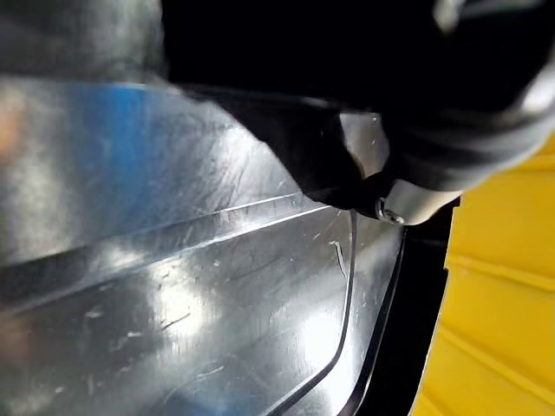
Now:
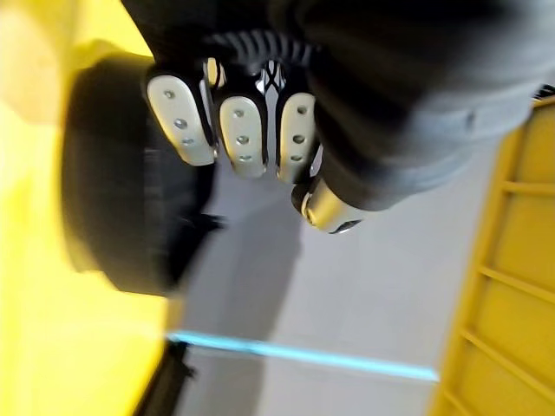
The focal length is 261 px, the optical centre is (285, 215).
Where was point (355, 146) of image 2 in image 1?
on the gripper
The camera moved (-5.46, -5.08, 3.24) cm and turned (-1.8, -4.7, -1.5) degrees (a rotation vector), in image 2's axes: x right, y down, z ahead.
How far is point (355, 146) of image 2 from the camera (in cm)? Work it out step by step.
Same point in image 1: it moves with the camera, so can't triangulate
Depth: about 6.7 cm
